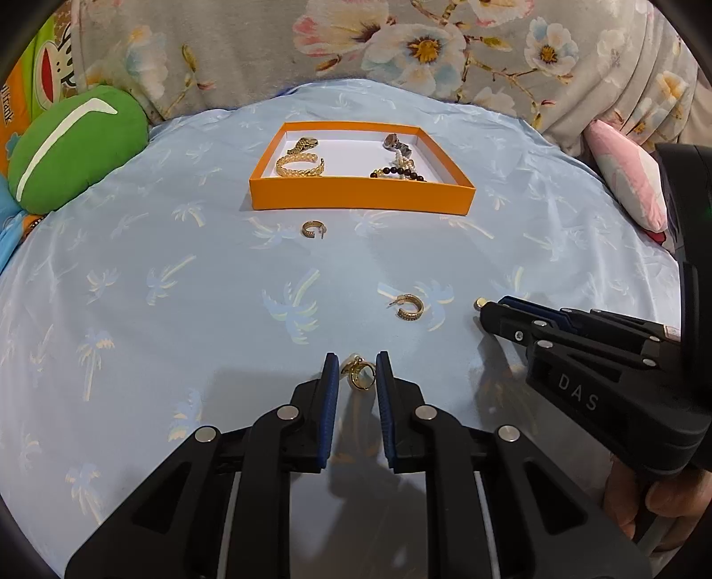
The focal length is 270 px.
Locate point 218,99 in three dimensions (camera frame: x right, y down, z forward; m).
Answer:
(-0.290, -0.400, 0.422)

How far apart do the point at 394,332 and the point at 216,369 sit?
10.3 cm

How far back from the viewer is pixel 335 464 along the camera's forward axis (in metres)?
0.105

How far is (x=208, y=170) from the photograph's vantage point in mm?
288

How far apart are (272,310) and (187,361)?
0.061 meters

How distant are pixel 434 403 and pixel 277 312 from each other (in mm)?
103

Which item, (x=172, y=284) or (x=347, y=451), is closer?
(x=347, y=451)

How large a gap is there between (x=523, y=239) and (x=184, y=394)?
11.97 inches

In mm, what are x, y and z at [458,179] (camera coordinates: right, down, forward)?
(109, -117, 261)

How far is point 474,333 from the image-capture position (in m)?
0.158

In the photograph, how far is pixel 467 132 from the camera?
16.35 inches

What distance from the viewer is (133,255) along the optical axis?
18.2 centimetres

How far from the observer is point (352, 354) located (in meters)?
0.145

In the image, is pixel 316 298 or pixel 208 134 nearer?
pixel 316 298

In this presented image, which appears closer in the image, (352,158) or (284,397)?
(284,397)

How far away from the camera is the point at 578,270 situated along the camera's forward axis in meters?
0.212

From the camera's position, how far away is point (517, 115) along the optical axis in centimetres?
49.7

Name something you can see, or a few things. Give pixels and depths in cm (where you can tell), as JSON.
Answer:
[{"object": "chunky gold half-hoop", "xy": [410, 307]}, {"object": "pale blue palm-print bedsheet", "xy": [178, 312], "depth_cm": 15.1}, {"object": "braided gold bangle", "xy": [299, 166]}, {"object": "shallow orange cardboard box", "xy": [356, 196], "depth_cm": 23.1}, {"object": "smaller hoop", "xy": [313, 230]}, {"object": "dark bead bracelet", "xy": [398, 172]}]
